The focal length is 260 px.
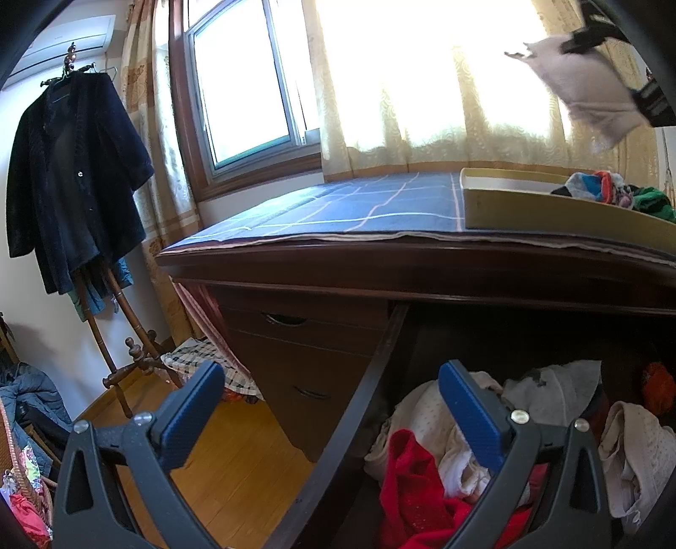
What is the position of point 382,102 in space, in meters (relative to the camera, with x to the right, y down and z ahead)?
(0.144, -0.515, 0.569)

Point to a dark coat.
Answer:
[76,167]

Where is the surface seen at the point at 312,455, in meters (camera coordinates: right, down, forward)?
(-0.053, 0.489, 0.646)

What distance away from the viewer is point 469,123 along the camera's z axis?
0.507 meters

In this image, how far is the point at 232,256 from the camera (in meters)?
0.269

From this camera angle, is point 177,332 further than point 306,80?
Yes

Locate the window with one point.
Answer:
(245,85)

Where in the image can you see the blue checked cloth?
(359, 207)

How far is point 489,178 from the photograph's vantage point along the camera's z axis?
336 millimetres

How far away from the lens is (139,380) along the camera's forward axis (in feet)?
3.844

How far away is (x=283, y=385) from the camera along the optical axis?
1.518 feet

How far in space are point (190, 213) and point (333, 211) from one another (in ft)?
3.727

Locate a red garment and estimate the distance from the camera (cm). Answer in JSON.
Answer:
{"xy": [414, 477], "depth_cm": 9.8}

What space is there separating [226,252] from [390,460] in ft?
0.831

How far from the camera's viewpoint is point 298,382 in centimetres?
42.9

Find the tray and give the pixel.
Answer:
(549, 211)

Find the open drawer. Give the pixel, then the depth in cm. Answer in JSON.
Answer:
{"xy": [372, 380], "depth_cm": 16.5}

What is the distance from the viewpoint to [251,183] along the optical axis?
970mm

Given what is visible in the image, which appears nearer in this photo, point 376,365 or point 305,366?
point 376,365

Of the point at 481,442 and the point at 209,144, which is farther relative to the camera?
the point at 209,144

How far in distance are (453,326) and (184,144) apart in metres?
1.411

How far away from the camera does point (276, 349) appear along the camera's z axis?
40.2cm

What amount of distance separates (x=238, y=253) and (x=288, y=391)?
1.019ft
